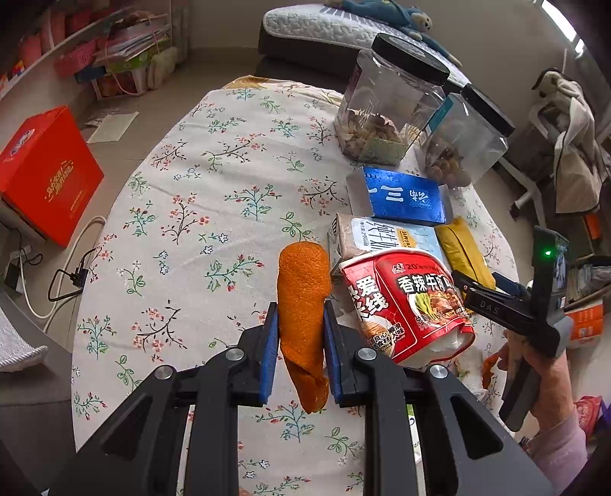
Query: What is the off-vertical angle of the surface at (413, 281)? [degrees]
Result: 71
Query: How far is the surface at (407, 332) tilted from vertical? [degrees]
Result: 47
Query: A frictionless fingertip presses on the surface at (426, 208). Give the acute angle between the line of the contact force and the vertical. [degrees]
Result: 12
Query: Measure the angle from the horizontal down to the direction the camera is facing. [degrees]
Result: 64
